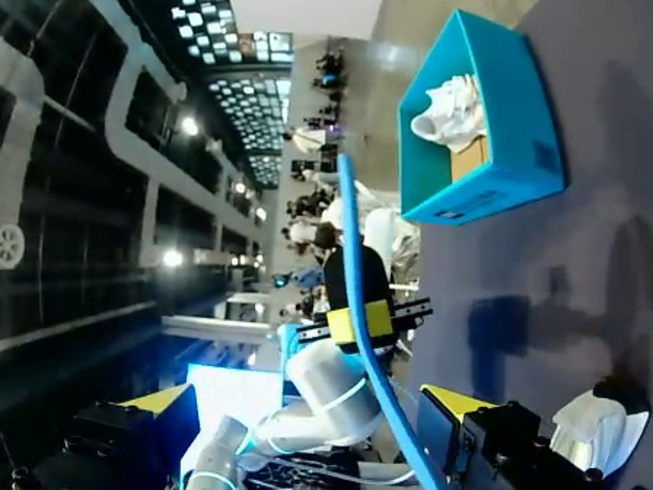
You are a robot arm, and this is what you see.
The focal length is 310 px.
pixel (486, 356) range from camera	50 centimeters
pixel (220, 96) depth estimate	700 centimeters
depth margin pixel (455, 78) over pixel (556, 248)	11 centimeters
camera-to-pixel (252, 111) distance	728 centimeters
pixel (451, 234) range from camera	71 centimeters
